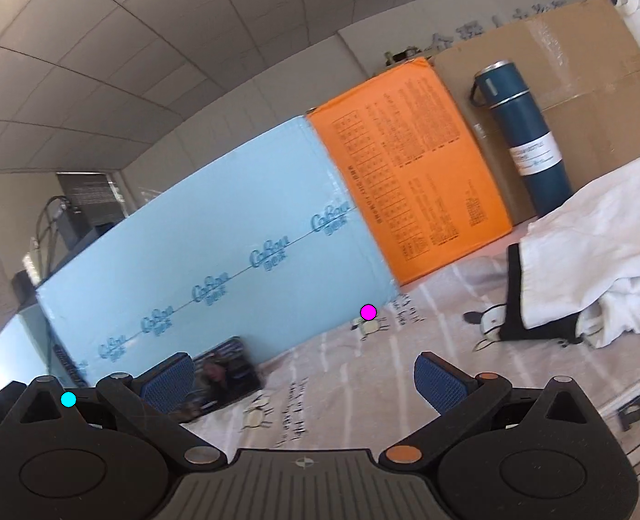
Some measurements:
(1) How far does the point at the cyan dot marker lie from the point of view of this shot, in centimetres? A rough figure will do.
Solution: It's about 6 centimeters away.
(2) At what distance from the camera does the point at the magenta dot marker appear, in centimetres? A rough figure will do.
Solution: 44 centimeters from the camera.
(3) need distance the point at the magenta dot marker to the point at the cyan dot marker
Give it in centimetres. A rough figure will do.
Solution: My estimate is 40 centimeters.
